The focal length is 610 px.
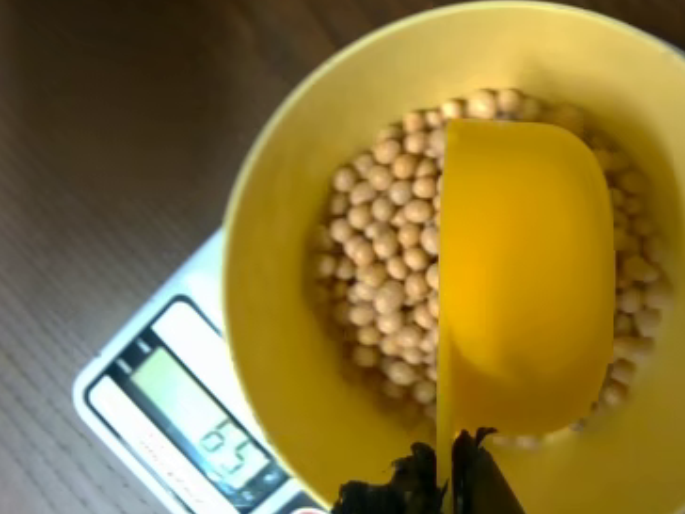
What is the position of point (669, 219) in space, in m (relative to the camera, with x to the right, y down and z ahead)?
(0.083, -0.010, 0.146)

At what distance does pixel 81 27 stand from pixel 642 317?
20.4 centimetres

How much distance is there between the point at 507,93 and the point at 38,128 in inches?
6.50

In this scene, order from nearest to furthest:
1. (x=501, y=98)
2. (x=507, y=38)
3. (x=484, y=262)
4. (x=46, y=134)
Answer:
1. (x=484, y=262)
2. (x=507, y=38)
3. (x=501, y=98)
4. (x=46, y=134)

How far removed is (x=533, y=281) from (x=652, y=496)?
0.067 metres

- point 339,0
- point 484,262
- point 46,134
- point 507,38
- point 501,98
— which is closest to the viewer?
point 484,262

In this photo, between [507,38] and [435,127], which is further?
[435,127]

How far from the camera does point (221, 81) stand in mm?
216

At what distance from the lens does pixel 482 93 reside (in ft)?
0.492

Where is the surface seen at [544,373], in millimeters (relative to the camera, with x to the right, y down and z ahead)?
(33, 19, 95)

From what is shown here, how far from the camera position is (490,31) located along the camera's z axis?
0.126m

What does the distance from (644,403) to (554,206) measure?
79 millimetres

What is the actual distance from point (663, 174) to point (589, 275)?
0.062 meters

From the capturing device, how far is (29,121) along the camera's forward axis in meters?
0.229

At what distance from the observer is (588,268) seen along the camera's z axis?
0.097 m

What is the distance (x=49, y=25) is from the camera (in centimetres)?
22.6

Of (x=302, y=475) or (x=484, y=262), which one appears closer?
(x=484, y=262)

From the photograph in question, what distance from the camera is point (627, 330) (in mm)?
155

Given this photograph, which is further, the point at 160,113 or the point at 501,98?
the point at 160,113

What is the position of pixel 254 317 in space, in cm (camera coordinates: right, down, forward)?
(-1.9, 1.4, 14.1)

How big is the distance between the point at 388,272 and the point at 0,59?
6.39 inches

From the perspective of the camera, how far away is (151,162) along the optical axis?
22.2 cm

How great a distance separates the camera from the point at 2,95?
0.230 meters
